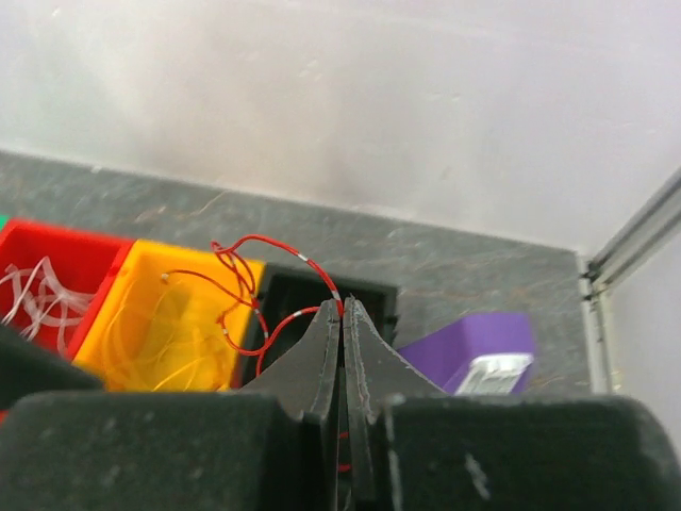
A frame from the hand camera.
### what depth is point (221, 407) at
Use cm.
3.3

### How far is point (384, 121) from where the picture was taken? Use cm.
43.8

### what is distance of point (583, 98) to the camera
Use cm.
37.8

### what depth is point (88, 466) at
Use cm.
3.1

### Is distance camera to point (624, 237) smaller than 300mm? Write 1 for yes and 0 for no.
0

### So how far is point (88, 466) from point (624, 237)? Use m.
0.566

